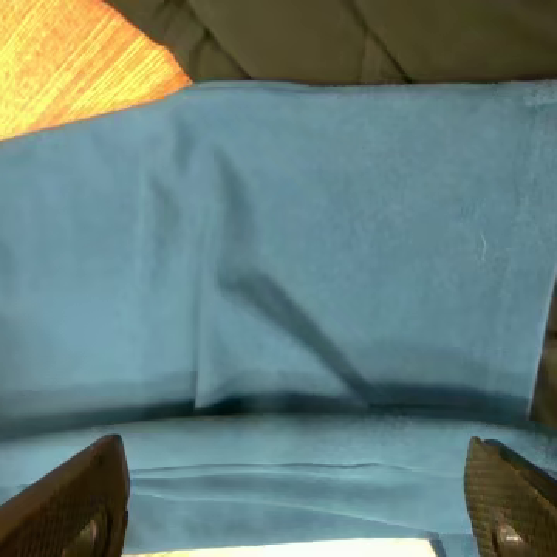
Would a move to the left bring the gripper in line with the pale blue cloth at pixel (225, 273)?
Yes
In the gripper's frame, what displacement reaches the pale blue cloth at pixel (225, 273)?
5.3 cm left, 5.7 cm down and 21.6 cm forward
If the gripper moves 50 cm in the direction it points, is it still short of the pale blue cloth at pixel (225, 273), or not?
No
